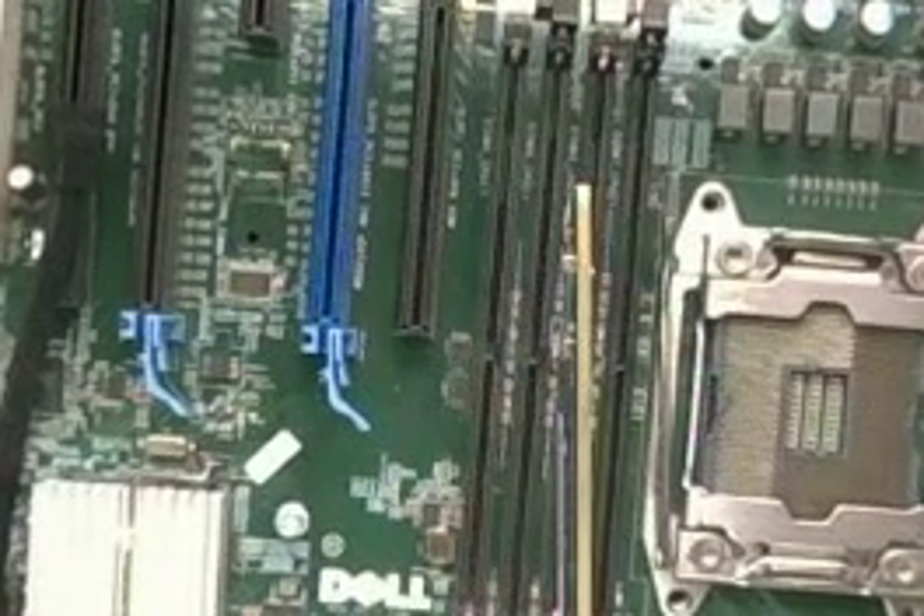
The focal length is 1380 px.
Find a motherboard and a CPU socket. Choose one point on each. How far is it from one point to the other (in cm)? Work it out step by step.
Motherboard: pixel (810, 26), depth ~ 31.9 cm
CPU socket: pixel (817, 351), depth ~ 32.5 cm
Offset in the image plane ~ 7.5 cm
Depth offset = 32.5 - 31.9 = 0.6 cm
Straight-line distance = sqrt(offset in the image plane**2 + depth offset**2) = sqrt(7.5**2 + 0.6**2) = 7.5 cm
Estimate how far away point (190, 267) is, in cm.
32.4
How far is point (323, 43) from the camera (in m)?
0.323
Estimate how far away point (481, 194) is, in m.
0.324
